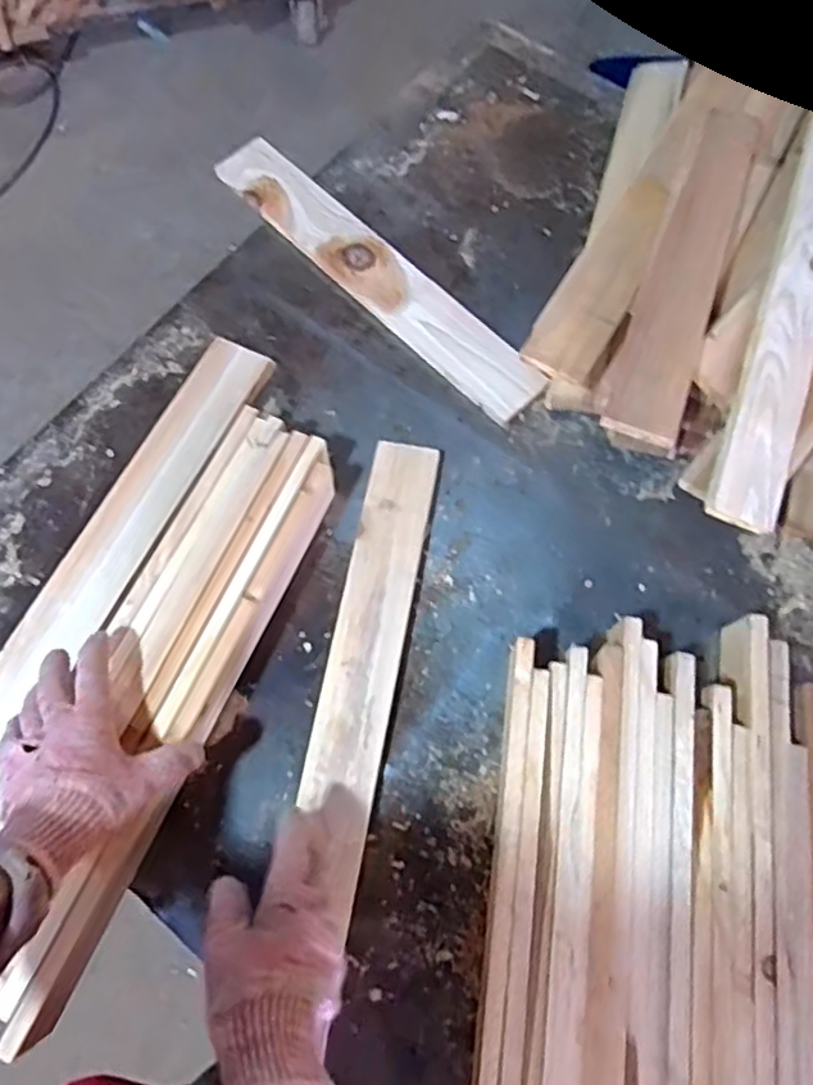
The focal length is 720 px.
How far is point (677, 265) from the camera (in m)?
0.633
